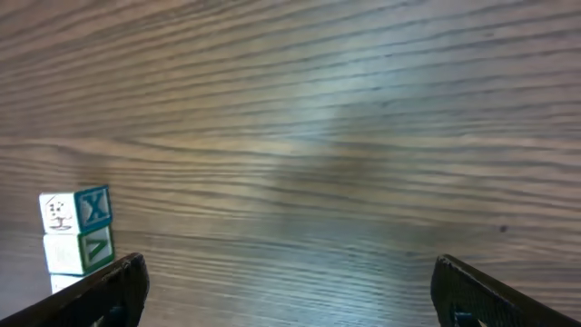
side offset from the jaws to the white block at (x=82, y=252) ... 14.6 centimetres left.
forward gap from fingertips along the tool axis to the white block at (x=82, y=252) ... 8.9 centimetres.
